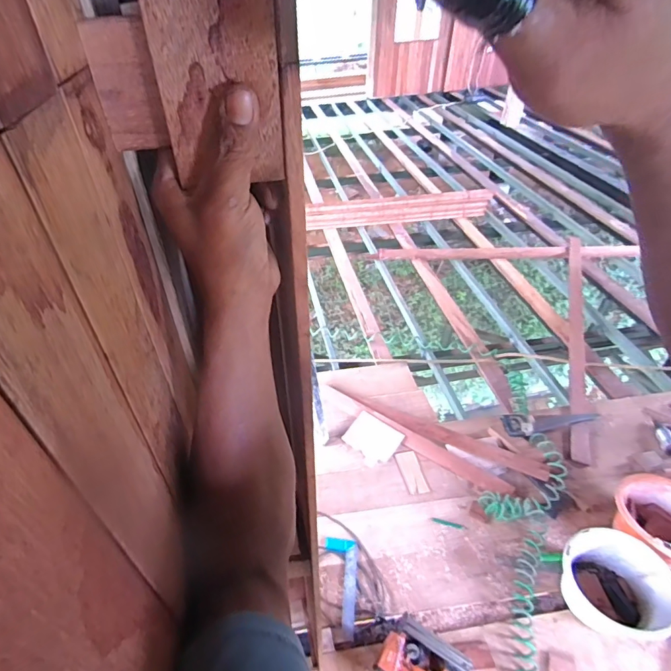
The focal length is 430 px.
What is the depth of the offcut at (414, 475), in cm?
173.0
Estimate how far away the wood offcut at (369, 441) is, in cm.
185.6
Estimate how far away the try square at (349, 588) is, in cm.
141.1
